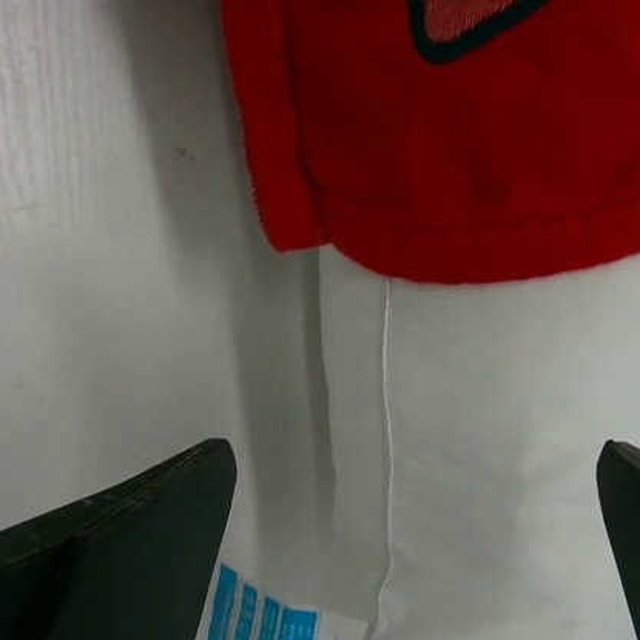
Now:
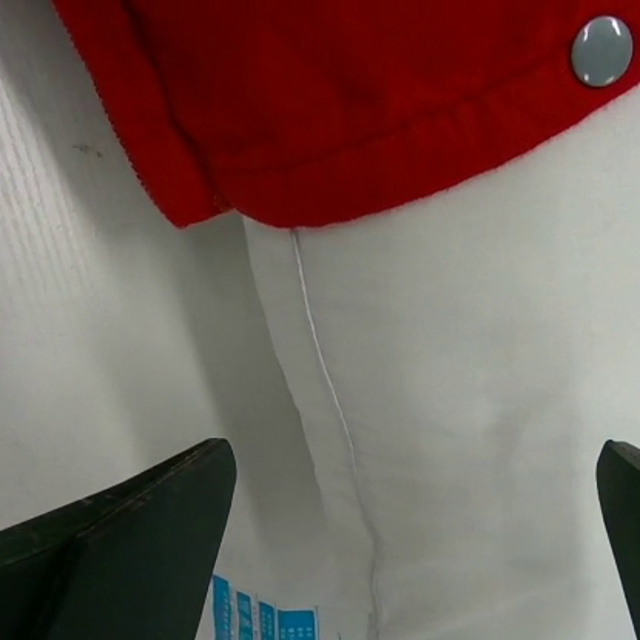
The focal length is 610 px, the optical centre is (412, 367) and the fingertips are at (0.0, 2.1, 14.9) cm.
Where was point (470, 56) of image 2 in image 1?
[587, 182]
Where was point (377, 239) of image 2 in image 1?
[467, 304]
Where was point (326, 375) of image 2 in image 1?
[386, 407]
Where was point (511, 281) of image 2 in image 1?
[571, 358]
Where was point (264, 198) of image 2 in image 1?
[375, 248]
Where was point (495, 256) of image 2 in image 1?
[564, 337]
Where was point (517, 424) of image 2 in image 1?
[548, 475]
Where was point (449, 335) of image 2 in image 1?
[508, 393]
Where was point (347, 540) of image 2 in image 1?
[362, 555]
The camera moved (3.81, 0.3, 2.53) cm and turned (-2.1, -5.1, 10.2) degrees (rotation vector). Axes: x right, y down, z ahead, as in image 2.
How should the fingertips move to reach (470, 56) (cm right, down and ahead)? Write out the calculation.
In image 1: (587, 182)
Lens distortion: small
Corrected for the turn = (587, 182) rotated by (2.1, 5.1, -10.2) degrees = (610, 117)
Parallax in x = 610 - 470 = 140 px
Pixels from centre = 610 - 412 = 198 px
Depth = (focal length · move right - pixels from centre · move ahead) / parallax = (610 · 3.81 - 198 · 2.53) / 140 = (2324.1 - 500.94) / 140 = 1823.16 / 140 = 13.0 cm
Right of the camera = (x - centre x) · depth / focal length = (470 - 412) · 13.0 / 610 = 1.2 cm
Down from the camera = (y - centre y) · depth / focal length = (56 - 367) · 13.0 / 610 = -6.6 cm
Offset = (right, down, depth) - fingertips = (1.2, -6.6, 13.0) - (0.0, 2.1, 14.9) = (1.2, -8.7, -1.9) cm
Is that point where the fingertips would close? no
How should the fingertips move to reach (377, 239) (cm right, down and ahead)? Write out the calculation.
In image 1: (467, 304)
Lens distortion: small
Corrected for the turn = (467, 304) rotated by (2.1, 5.1, -10.2) degrees = (508, 267)
Parallax in x = 508 - 377 = 131 px
Pixels from centre = 508 - 412 = 96 px
Depth = (focal length · move right - pixels from centre · move ahead) / parallax = (610 · 3.81 - 96 · 2.53) / 131 = (2324.1 - 242.88) / 131 = 2081.22 / 131 = 15.9 cm
Right of the camera = (x - centre x) · depth / focal length = (377 - 412) · 15.9 / 610 = -0.9 cm
Down from the camera = (y - centre y) · depth / focal length = (239 - 367) · 15.9 / 610 = -3.3 cm
Offset = (right, down, depth) - fingertips = (-0.9, -3.3, 15.9) - (0.0, 2.1, 14.9) = (-0.9, -5.4, 1.0) cm
Is that point where the fingertips would close? no
